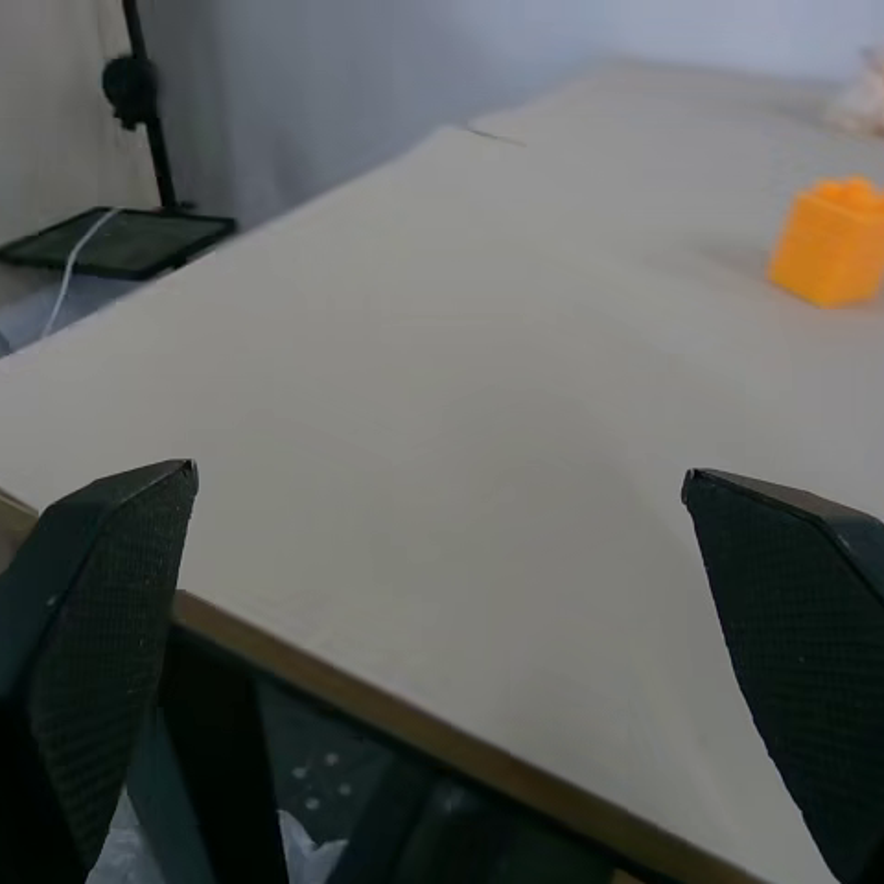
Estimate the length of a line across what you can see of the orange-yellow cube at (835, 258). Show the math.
Real size ≈ 5.9 cm
Edge pixels: (817, 304), (867, 179)
Apparent size = sqrt((867 - 817)^2 + (304 - 179)^2) = 135 px
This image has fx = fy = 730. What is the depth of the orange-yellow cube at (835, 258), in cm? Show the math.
Depth = focal length * real size / apparent size = 730 * 5.9 / 135 = 31.9 cm
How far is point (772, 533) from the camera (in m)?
0.082
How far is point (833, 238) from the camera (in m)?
0.309
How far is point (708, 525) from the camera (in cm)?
9.8
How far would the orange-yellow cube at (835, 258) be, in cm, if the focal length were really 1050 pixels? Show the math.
Depth = focal length * real size / apparent size = 1050 * 5.9 / 135 = 45.9 cm
